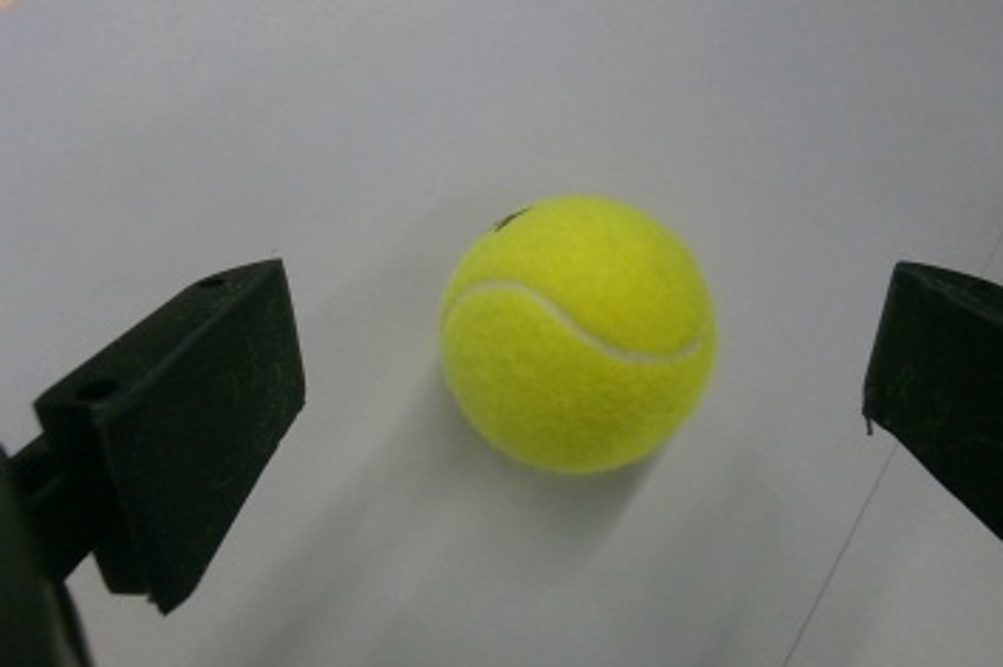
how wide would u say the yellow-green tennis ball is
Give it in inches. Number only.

2.4

